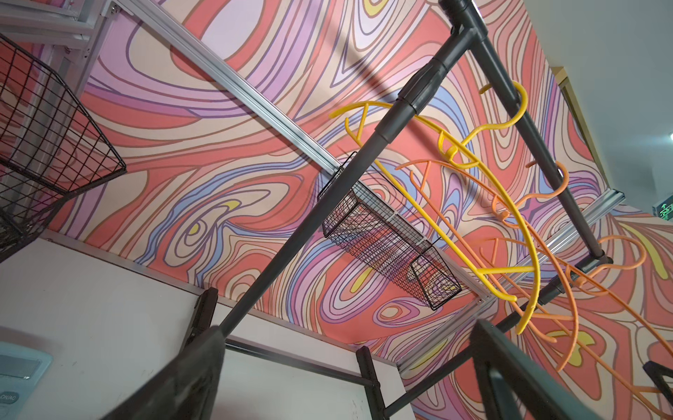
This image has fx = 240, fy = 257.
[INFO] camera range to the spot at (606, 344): 61.7 cm.
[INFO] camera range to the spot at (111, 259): 51.5 cm.
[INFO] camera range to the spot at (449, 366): 61.1 cm.
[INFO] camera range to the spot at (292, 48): 43.3 cm.
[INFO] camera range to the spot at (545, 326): 72.4 cm.
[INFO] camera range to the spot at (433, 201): 67.2 cm.
